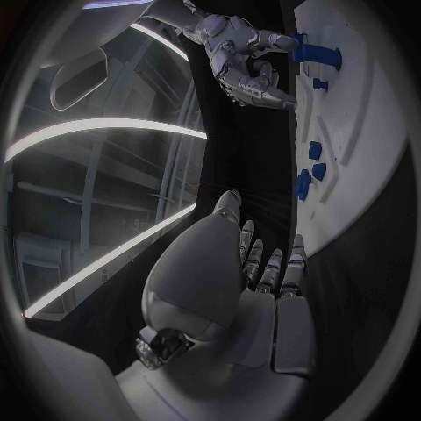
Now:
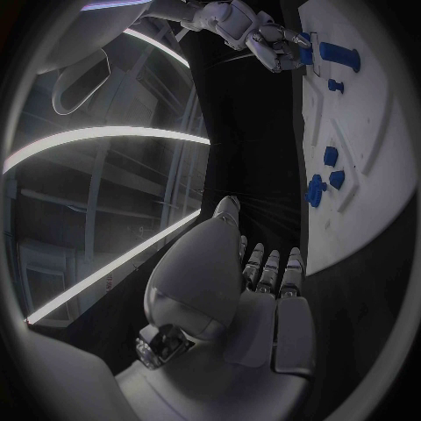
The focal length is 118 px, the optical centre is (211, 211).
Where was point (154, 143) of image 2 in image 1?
[151, 136]
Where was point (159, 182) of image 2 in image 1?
[155, 175]
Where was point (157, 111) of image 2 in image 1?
[154, 104]
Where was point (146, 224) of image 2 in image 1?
[142, 217]
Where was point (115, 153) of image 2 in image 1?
[111, 145]
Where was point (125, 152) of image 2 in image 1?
[122, 144]
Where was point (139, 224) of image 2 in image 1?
[135, 217]
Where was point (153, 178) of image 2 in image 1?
[149, 171]
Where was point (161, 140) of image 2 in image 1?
[158, 133]
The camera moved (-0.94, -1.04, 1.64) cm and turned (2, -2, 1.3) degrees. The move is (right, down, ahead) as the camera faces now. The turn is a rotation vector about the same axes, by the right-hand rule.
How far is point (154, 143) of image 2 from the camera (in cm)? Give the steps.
In image 1: (151, 136)
Lens distortion: too large to triangulate
Depth by eye ~ 203.7 cm
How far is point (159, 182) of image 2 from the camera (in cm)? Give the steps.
In image 1: (155, 175)
Lens distortion: too large to triangulate
Depth by eye ~ 228.8 cm
